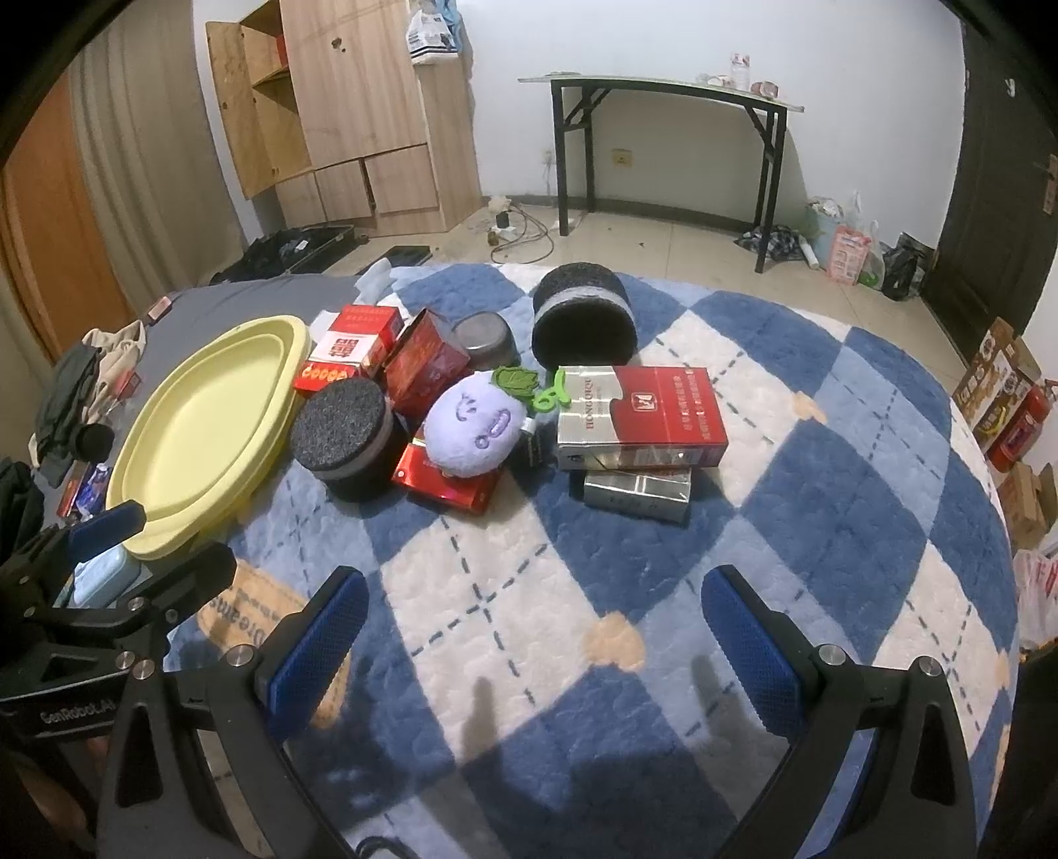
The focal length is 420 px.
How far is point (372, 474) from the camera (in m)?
0.267
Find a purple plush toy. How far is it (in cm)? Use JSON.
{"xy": [471, 427], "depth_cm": 23.0}
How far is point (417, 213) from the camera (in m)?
1.736
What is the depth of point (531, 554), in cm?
24.8
